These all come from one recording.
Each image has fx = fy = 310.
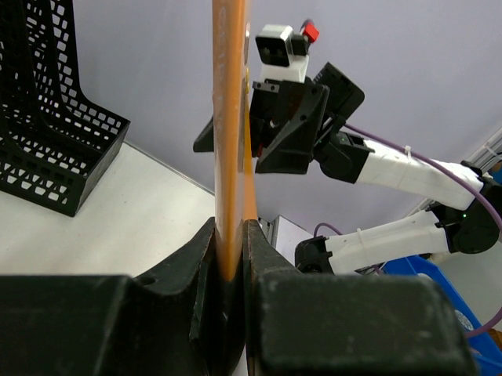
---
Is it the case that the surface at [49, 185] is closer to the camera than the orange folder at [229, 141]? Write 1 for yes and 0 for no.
0
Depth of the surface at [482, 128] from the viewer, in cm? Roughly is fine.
Approx. 72 cm.
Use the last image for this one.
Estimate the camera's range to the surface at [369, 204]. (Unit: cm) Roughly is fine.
Approx. 85 cm.
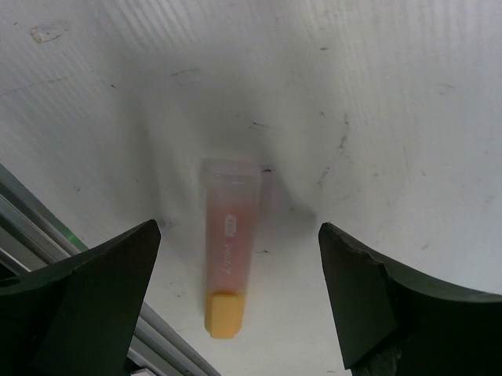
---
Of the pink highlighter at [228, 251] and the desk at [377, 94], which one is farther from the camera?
The pink highlighter.
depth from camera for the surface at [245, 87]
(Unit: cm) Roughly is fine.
Approx. 11 cm.
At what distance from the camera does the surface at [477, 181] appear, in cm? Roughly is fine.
Approx. 14 cm.
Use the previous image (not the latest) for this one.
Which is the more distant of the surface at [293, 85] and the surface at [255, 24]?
The surface at [255, 24].
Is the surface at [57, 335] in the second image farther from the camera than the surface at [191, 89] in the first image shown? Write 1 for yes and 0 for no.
0
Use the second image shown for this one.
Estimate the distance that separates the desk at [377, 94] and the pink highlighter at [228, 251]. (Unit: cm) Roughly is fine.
Approx. 10 cm.
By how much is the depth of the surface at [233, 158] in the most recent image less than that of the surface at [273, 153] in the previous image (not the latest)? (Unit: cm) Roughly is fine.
19 cm.
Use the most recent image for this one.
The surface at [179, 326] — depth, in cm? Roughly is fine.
Approx. 21 cm.
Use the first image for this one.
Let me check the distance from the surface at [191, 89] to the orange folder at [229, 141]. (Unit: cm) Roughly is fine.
Approx. 71 cm.
